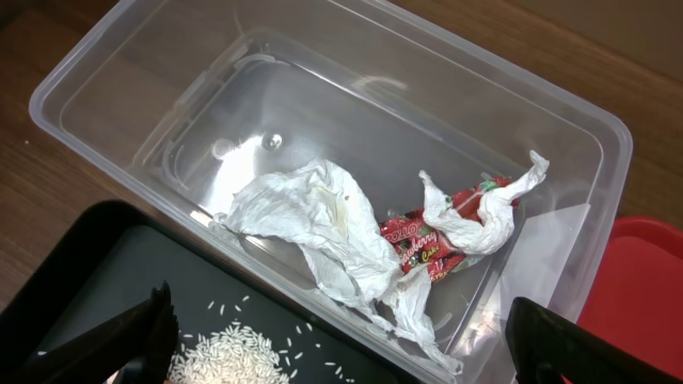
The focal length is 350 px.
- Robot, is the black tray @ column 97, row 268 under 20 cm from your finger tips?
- No
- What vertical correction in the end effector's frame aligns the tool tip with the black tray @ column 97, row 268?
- Down 10.0 cm
